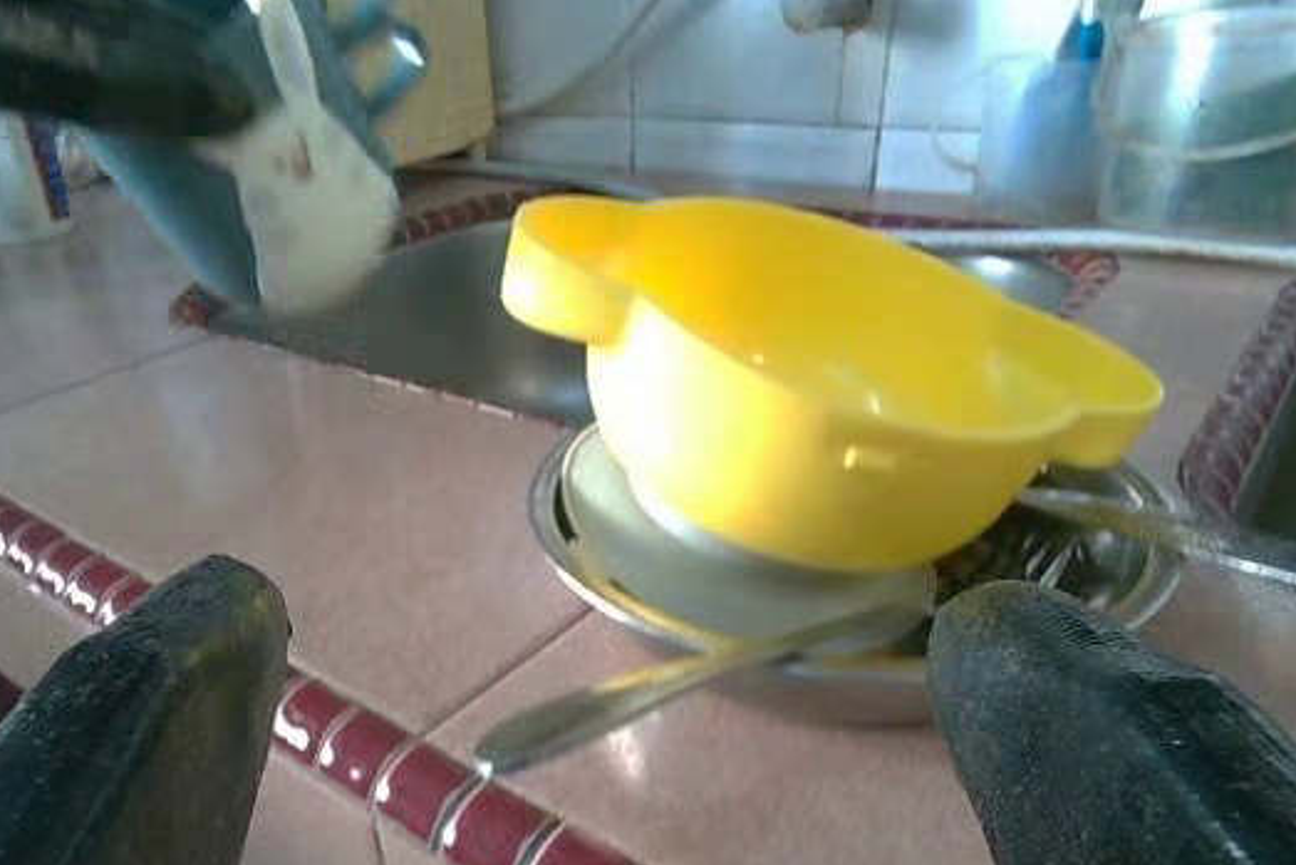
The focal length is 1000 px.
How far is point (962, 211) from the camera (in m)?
0.571
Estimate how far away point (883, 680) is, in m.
0.179
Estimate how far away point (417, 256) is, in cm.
64.5
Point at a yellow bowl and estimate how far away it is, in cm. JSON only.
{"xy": [814, 392], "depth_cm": 18.0}
